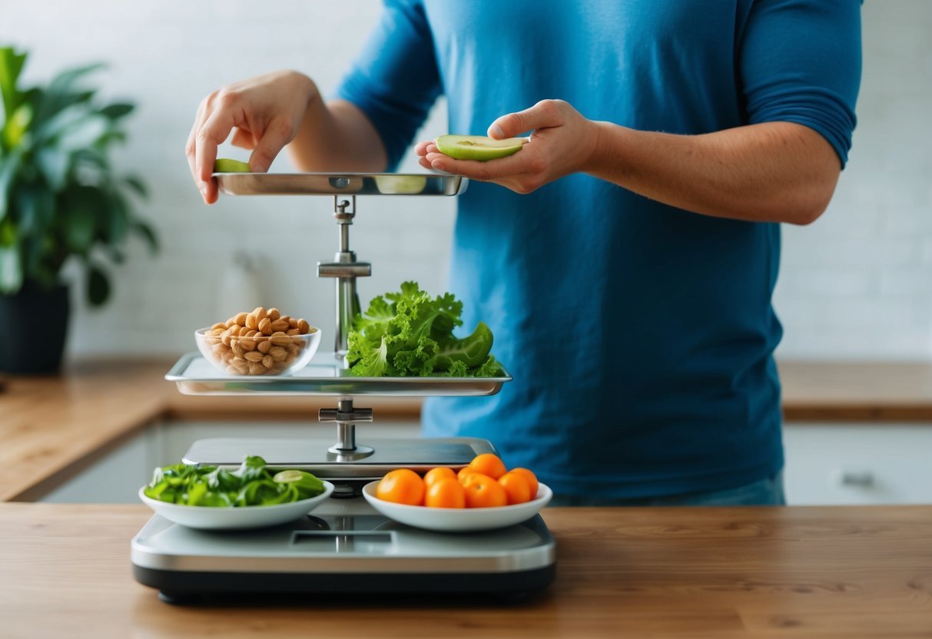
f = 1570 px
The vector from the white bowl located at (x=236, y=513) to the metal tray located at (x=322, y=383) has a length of 0.15 metres.
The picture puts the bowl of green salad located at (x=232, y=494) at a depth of 1.41 metres.
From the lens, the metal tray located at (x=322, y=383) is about 1.45 metres away.
